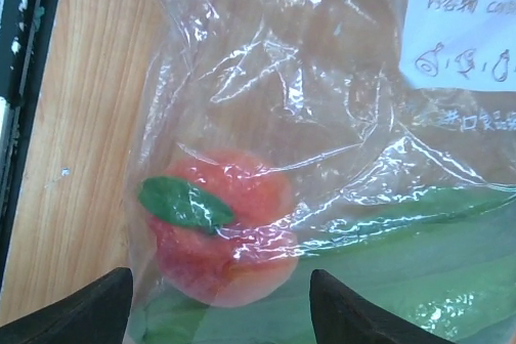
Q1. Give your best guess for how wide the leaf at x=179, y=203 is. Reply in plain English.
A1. roughly 1.7cm

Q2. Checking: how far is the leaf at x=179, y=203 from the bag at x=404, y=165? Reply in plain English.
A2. Roughly 9.6cm.

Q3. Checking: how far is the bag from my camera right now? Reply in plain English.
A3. Close to 16.8cm.

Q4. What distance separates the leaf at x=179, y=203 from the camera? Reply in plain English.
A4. Somewhere near 16.1cm.

